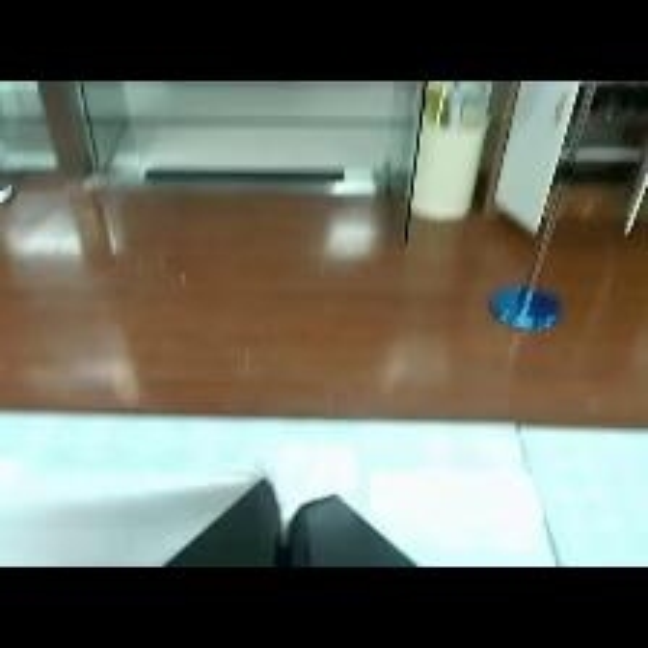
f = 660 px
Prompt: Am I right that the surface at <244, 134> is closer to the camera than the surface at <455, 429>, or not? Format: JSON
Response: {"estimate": false}

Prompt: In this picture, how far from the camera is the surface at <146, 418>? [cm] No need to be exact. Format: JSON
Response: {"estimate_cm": 94}

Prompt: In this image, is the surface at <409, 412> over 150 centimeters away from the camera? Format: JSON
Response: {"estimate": false}

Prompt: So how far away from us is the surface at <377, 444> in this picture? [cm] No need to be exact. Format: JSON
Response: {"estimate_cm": 89}

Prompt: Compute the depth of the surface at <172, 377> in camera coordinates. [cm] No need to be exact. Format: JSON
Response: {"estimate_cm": 100}

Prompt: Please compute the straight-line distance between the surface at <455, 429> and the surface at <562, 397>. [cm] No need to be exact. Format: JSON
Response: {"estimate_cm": 19}

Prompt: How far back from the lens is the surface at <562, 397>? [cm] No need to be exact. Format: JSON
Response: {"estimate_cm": 97}

